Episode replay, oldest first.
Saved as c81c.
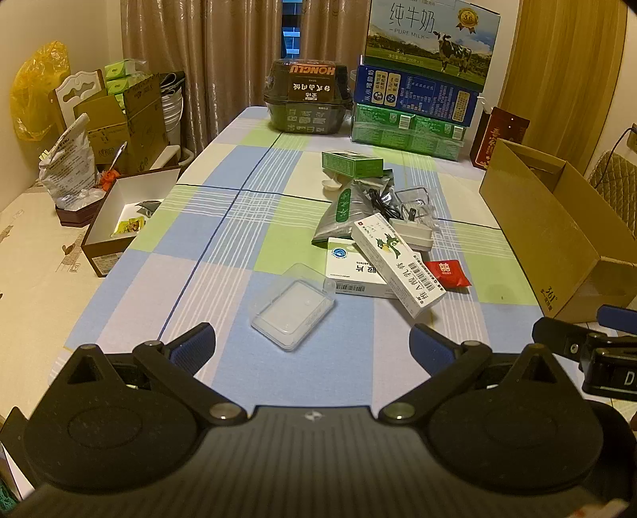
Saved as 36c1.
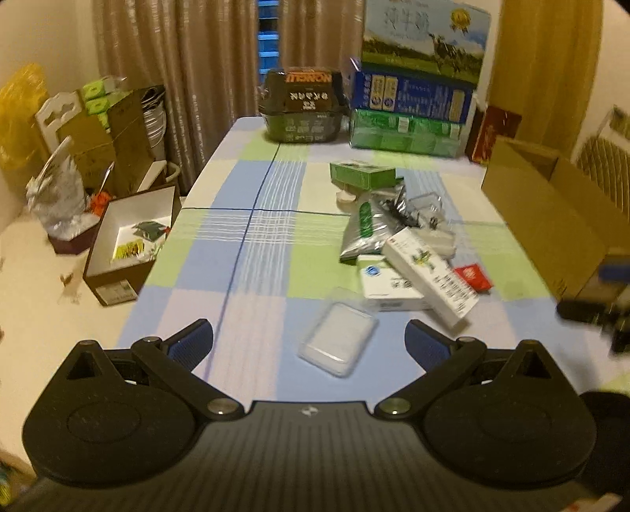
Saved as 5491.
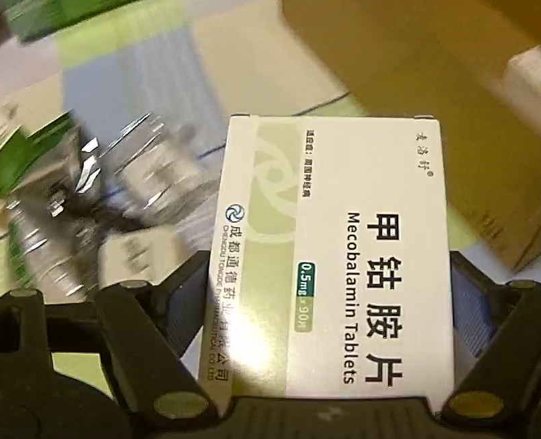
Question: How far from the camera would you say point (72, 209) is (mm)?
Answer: 362 millimeters

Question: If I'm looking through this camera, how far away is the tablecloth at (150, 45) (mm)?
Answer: 490 millimeters

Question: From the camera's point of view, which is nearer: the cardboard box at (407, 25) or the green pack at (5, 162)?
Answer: the cardboard box

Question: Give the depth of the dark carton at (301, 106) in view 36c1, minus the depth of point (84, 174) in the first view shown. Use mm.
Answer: -255 millimeters

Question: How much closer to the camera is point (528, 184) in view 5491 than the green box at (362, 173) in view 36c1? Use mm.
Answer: 194 millimeters

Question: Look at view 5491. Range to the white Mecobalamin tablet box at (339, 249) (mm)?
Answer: 142 millimeters

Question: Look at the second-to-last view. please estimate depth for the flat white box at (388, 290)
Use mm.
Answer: 326 millimeters

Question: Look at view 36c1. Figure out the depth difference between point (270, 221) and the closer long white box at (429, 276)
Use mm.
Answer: 148 millimeters

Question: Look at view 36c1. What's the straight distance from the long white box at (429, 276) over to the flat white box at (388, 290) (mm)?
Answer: 51 millimeters

